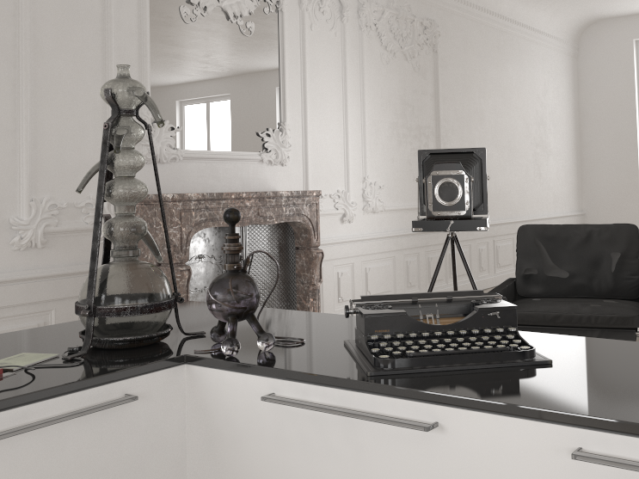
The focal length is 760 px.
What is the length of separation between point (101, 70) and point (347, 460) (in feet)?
13.4

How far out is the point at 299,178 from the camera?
649cm

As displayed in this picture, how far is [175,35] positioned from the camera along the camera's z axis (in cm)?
539

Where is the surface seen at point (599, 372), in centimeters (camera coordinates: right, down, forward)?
(51, 24, 139)

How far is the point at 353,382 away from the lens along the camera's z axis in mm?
1409

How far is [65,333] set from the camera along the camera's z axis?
6.58 feet

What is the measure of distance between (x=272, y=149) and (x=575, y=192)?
7011 mm

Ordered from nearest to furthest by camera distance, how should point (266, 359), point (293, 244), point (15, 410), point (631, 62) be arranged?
1. point (15, 410)
2. point (266, 359)
3. point (293, 244)
4. point (631, 62)

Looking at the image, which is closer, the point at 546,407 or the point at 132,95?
the point at 546,407

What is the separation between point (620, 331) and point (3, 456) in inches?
142

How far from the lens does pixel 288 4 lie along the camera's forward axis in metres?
6.32

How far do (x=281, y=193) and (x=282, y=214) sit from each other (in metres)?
0.16

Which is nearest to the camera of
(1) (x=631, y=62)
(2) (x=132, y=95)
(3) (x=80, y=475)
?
(3) (x=80, y=475)

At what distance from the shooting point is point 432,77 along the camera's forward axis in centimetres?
820

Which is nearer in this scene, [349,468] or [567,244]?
[349,468]

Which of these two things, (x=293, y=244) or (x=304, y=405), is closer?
(x=304, y=405)

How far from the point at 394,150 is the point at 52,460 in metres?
6.43

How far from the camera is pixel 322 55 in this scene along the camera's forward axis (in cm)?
669

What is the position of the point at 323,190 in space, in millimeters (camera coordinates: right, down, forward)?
(38, -435, 6748)

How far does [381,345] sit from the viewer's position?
1.52 metres

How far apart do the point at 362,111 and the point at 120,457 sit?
589 centimetres

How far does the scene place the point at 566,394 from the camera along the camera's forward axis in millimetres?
1257

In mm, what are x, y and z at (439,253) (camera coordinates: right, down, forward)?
(1311, 150, 8341)
